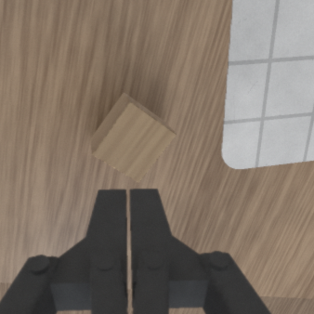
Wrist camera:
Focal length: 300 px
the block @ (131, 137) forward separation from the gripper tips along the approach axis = 0.05 m
